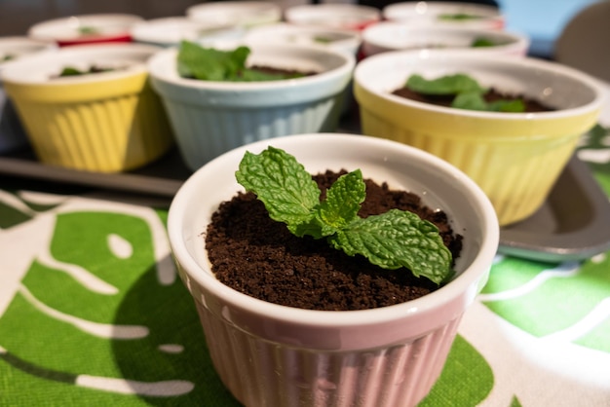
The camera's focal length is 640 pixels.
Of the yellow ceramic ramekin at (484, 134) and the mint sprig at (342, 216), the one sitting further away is the yellow ceramic ramekin.
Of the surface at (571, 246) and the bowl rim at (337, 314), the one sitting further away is the surface at (571, 246).
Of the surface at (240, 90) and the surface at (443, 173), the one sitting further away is the surface at (240, 90).
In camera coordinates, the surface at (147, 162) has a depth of 31.2 cm.
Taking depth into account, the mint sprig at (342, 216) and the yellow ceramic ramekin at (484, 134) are 7.2 cm apart.
